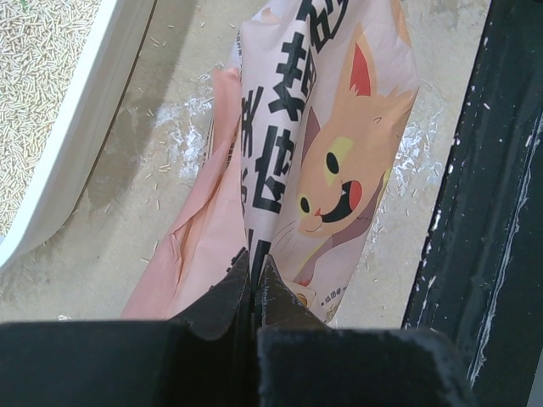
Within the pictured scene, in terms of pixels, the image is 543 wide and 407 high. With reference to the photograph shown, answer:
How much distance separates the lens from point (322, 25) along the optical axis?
116mm

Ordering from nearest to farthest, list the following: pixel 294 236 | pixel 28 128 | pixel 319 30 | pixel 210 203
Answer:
pixel 319 30 < pixel 294 236 < pixel 210 203 < pixel 28 128

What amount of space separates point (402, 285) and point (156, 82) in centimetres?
26.2

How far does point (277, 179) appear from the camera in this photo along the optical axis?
10.6 centimetres

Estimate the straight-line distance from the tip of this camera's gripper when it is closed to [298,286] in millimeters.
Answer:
35

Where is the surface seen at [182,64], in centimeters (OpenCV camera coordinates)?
(-7.8, -11.8, 27.2)

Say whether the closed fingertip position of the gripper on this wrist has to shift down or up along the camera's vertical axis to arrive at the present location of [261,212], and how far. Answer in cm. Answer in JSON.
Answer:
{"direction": "up", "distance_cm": 2.2}

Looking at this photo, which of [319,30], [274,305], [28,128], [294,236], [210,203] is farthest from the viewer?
[28,128]

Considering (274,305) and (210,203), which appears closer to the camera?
(274,305)

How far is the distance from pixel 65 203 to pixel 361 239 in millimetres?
203

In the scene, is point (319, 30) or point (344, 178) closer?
point (319, 30)

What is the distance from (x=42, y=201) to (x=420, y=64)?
11.66 inches

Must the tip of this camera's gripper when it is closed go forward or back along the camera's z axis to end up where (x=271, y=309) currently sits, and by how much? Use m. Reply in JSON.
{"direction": "back", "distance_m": 0.063}

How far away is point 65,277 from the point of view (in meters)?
0.26

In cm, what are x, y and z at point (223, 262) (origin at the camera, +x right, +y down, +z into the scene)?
(-2.6, 2.7, 15.9)

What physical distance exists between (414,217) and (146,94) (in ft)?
0.80

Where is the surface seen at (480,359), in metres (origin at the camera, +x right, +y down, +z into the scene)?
(0.163, 0.123, 0.262)

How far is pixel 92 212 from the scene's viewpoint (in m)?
0.27

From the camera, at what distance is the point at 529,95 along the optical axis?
0.895 ft

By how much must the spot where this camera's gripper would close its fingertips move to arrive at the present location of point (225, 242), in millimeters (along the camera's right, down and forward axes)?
(-17, -6, 15)

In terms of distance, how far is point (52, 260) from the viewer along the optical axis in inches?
10.34

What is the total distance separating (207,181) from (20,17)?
8.93 inches

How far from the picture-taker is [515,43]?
0.28 meters

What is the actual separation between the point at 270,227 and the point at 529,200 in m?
0.26

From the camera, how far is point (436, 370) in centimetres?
3.1

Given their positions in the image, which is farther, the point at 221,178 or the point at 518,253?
the point at 518,253

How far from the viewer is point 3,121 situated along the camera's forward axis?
10.15 inches
